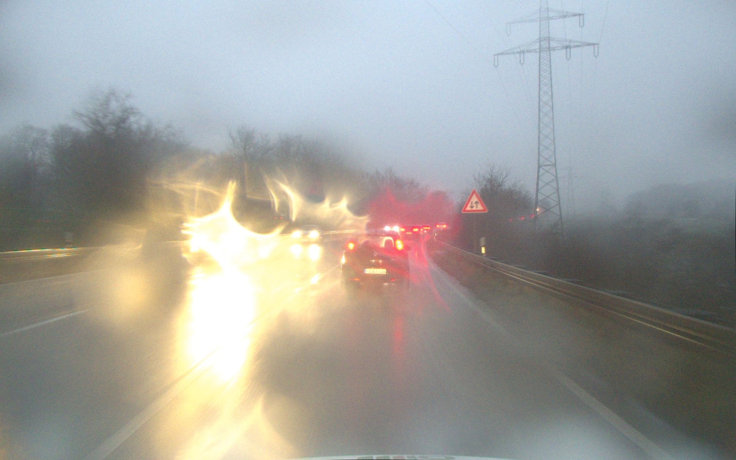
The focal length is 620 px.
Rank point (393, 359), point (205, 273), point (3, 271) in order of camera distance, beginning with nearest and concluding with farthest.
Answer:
point (393, 359) < point (3, 271) < point (205, 273)

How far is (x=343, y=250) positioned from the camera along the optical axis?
45.4ft

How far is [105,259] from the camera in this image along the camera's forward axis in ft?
78.2

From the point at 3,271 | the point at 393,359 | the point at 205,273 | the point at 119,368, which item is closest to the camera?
the point at 119,368

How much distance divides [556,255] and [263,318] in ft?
44.9

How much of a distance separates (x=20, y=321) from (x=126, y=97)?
93.5 ft

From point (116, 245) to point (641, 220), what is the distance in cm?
1884

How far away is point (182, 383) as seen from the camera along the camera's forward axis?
232 inches

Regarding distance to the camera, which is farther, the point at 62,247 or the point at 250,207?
the point at 250,207

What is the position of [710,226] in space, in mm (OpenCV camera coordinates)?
(7155, 2, 13171)

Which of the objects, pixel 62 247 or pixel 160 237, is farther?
pixel 160 237

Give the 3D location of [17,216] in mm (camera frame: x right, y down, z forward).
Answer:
(-10339, -264, 17917)

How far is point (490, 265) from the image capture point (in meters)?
18.1

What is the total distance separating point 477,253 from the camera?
59.2 feet

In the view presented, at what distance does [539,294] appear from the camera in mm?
12913

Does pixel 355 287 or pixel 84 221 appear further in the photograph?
pixel 84 221

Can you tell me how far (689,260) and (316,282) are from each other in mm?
8044

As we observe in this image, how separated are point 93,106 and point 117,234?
49.9ft

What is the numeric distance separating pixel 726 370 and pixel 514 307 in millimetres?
5312

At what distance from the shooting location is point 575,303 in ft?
34.7

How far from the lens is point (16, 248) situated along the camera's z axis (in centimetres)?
1782

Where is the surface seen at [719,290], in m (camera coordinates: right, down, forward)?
(6.46, 1.14, 11.56)

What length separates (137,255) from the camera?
2656 centimetres
